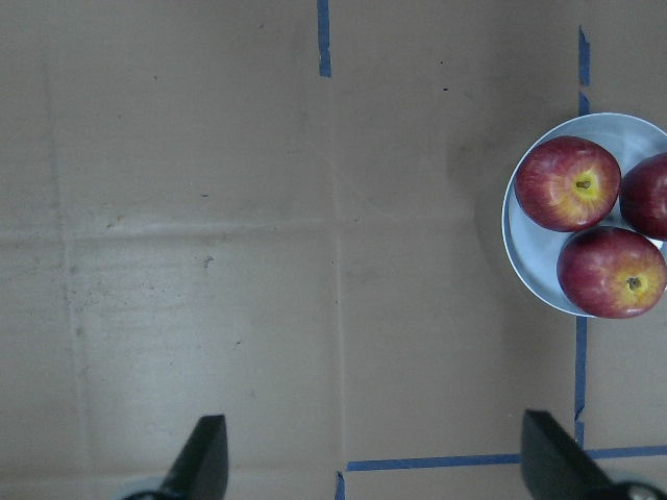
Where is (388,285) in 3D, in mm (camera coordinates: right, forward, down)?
(45, 452, 37)

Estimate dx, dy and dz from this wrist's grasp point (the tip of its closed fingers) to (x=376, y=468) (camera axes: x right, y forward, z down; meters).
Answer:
(0.025, 0.308, 0.156)

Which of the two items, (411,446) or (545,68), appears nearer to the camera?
(545,68)

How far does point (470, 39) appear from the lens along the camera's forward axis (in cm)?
43.2

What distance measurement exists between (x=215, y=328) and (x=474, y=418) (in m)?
0.263

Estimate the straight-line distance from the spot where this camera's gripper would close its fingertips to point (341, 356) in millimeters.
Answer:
300

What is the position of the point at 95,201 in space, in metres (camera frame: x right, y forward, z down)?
(-0.222, 0.437, -0.041)

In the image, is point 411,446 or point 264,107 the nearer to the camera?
point 264,107

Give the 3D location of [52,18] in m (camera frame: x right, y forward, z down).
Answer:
(-0.253, 0.421, -0.201)

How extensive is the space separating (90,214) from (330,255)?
0.730ft

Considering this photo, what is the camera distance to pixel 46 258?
1.445 ft

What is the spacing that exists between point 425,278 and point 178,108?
0.273 m

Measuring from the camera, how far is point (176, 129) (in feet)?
1.421

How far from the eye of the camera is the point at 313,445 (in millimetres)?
464

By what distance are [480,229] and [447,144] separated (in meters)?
0.085

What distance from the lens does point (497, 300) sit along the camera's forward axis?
45.5 cm

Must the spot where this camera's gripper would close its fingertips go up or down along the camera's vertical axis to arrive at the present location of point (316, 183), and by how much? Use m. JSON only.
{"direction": "up", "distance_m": 0.118}

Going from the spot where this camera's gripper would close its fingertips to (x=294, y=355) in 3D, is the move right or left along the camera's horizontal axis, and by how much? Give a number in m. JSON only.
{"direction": "left", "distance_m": 0.054}

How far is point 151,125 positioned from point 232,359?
0.227m

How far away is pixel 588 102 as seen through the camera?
0.439 meters

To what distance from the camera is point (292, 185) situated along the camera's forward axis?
44.0cm

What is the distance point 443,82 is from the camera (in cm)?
43.5

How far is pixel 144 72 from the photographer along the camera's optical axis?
16.83 inches

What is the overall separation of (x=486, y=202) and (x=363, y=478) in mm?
291
